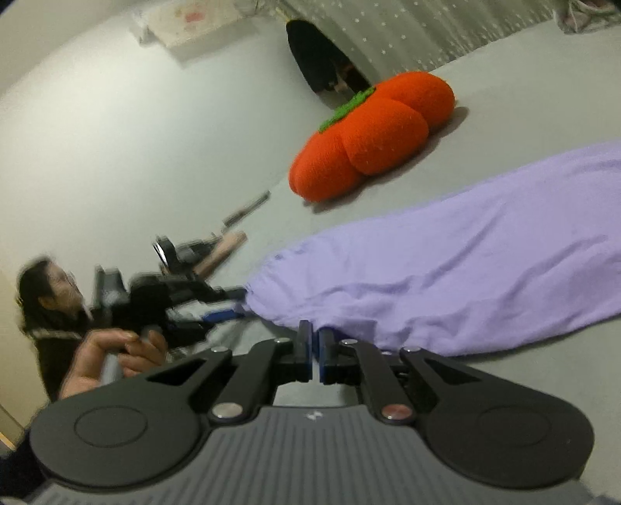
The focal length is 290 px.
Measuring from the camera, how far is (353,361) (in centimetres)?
9.1

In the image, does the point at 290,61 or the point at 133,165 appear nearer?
the point at 133,165

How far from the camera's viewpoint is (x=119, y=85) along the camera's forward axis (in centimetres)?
137.8

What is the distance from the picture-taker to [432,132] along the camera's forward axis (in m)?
0.402

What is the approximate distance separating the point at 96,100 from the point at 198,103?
75.7 cm

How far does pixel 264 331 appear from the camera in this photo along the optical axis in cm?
30.5

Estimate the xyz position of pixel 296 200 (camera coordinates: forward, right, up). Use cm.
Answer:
(69.2, -4.0, 13.7)

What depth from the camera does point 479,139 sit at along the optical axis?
287 mm

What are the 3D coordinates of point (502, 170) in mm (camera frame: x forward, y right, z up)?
(214, 174, 79)

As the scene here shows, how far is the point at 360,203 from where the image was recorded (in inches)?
15.46

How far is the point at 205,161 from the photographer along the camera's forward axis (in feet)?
5.783

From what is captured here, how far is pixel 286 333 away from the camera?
0.260 metres

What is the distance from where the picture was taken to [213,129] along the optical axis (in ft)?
5.894

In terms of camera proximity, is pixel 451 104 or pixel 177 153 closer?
pixel 451 104

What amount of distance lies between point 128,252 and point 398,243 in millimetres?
1692

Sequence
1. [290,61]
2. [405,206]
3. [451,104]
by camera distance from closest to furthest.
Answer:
1. [405,206]
2. [451,104]
3. [290,61]

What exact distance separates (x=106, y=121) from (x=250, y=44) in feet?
4.545

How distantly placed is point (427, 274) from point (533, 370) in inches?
3.78

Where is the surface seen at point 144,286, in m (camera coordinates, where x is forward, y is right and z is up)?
(0.275, -0.183, -0.031)

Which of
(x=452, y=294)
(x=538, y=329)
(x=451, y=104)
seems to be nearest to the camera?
(x=538, y=329)

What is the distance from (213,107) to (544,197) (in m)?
2.130

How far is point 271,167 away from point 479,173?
1953mm

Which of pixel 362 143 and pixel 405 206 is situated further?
pixel 362 143
